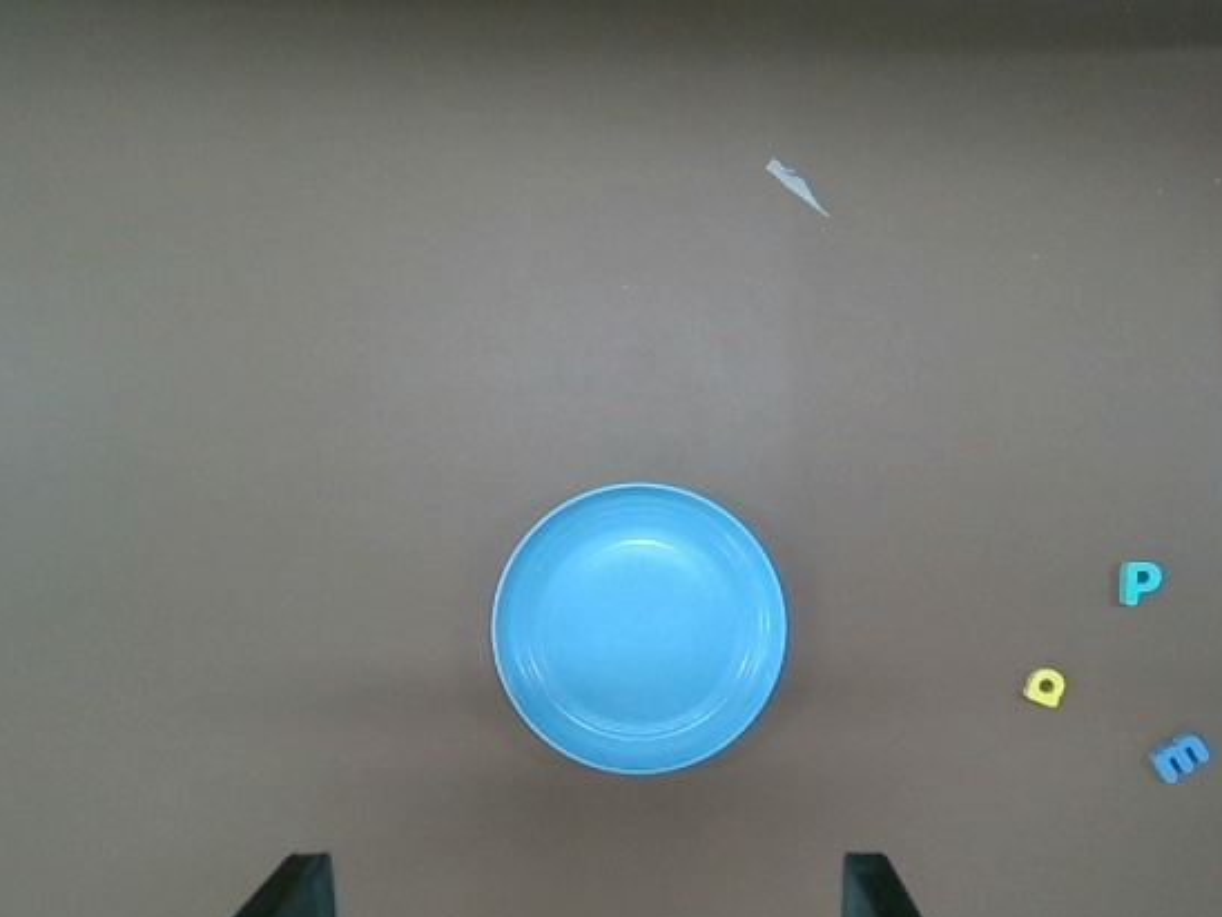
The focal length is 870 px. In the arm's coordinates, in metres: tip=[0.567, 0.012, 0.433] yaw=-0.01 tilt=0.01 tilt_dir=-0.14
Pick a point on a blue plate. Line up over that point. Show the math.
Blue plate: pixel (641, 612)
Where the gripper would land: (624, 580)
Offset right in the image ≈ 0.011 m
Offset up in the image ≈ -0.023 m
Image right, in the arm's axes = (cos(yaw), sin(yaw)) = (cos(-0.01), sin(-0.01)) = (1.000, -0.010)
Image up, in the arm's axes = (-sin(yaw), cos(yaw)) = (0.010, 1.000)
Move = offset right × image right + offset up × image up = 0.011 × (1.000, -0.010) + (-0.023) × (0.010, 1.000) = (0.011, -0.023) m
Target = tip + move = (0.567, 0.012) + (0.011, -0.023) = (0.578, -0.011) m
Distance to move = √(0.011² + (-0.023)²) = 0.025 m
Lined up already (within 0.02 m)? 0.025 ≥ 0.02, so no
